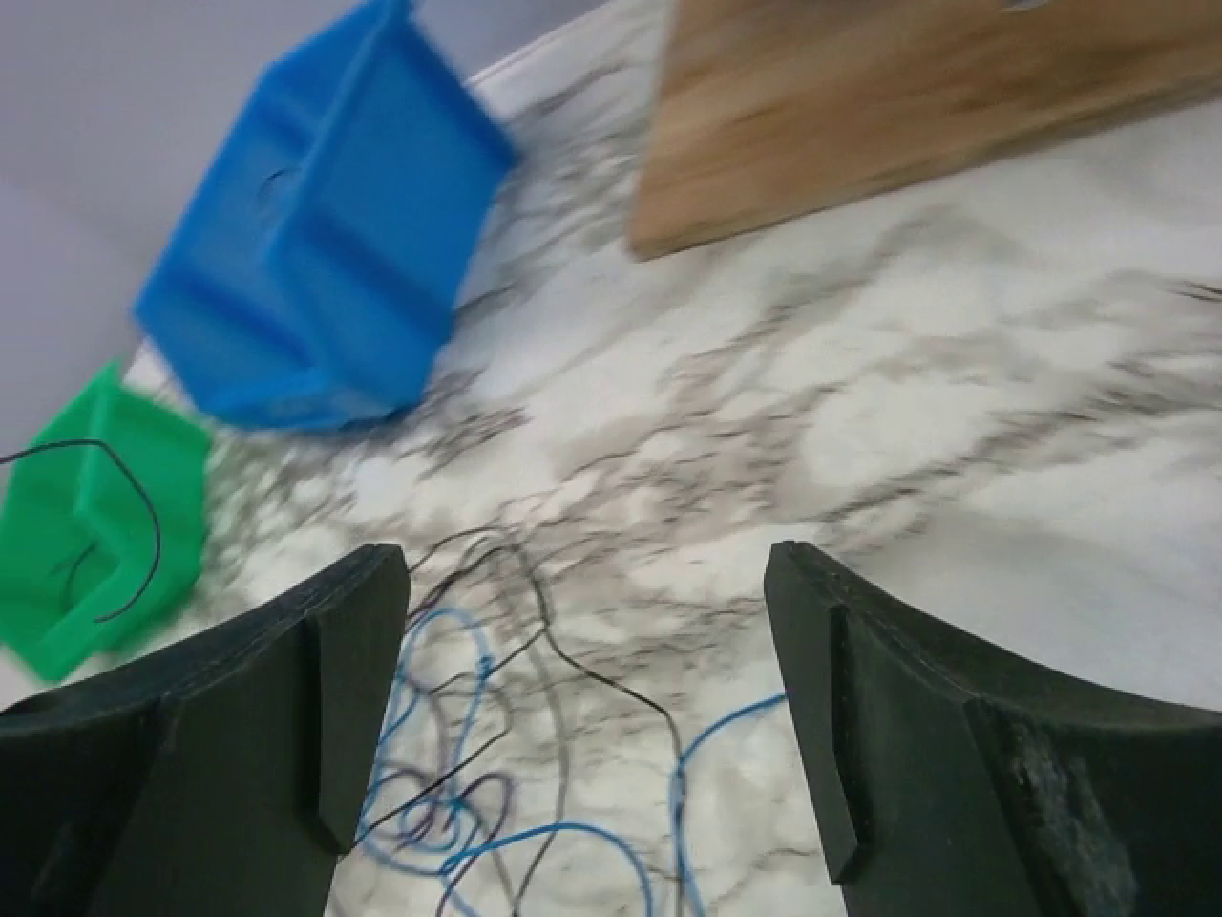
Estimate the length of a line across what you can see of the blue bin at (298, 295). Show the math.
Actual size ≈ 24.9 cm
Edges: (237, 425), (439, 56)
Size in the image = √((439 − 237)² + (425 − 56)²) = 421 px
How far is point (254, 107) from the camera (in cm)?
48.8
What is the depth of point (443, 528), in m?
0.366
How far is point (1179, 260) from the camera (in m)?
0.226
